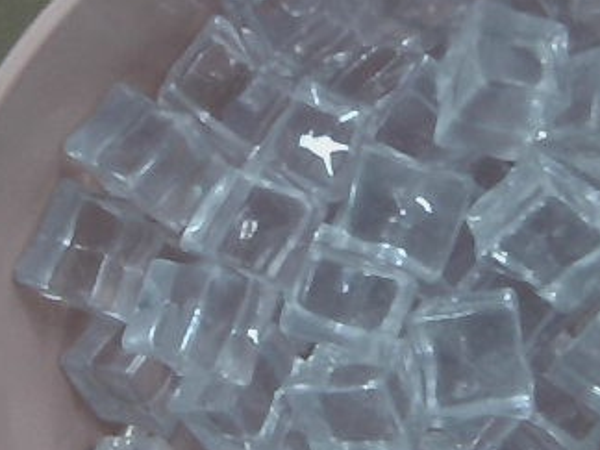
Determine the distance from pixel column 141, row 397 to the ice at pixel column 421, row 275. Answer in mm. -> roughly 69 mm
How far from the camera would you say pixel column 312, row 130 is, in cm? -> 18.2 cm.
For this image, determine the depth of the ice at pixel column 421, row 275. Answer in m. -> Approximately 0.184 m.
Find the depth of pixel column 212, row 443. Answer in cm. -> Close to 19.9 cm.
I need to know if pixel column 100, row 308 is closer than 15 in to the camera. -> Yes.
